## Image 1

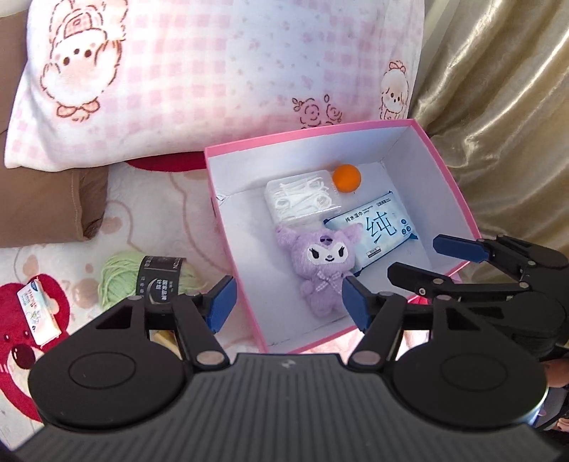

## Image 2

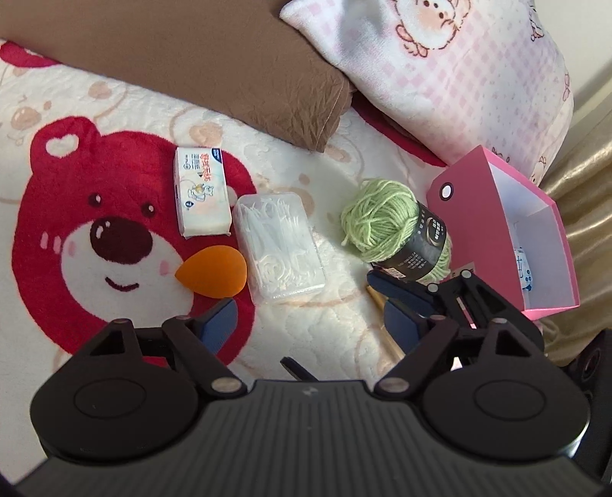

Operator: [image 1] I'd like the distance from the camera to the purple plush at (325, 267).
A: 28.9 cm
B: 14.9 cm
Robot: A
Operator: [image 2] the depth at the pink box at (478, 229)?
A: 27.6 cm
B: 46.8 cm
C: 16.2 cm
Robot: A
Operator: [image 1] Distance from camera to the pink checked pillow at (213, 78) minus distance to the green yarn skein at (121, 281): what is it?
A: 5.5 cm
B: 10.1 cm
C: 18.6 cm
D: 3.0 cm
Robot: A
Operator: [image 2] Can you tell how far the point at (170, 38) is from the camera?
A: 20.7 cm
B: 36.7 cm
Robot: A
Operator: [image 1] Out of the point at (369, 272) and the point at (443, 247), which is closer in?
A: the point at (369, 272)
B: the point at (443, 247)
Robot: B
